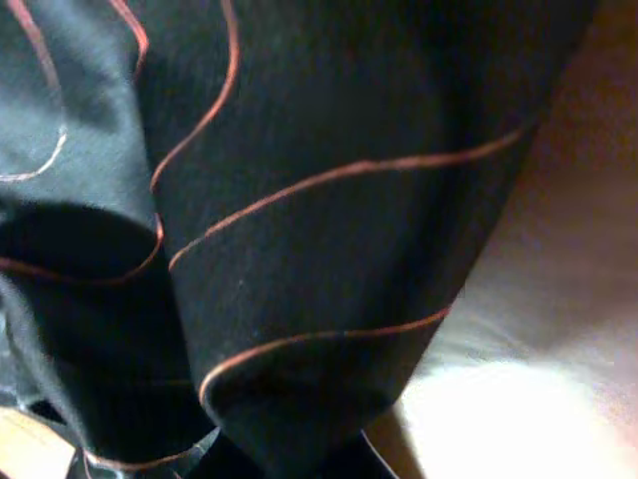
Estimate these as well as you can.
which nearer the spot at pixel column 412, row 429 or the spot at pixel column 299, row 308: the spot at pixel column 299, row 308
the spot at pixel column 164, row 422–the spot at pixel column 298, row 383 distance: 82 mm
more distant: the spot at pixel column 532, row 453 or the spot at pixel column 164, row 422: the spot at pixel column 164, row 422
the spot at pixel column 519, row 430 depth: 84 mm
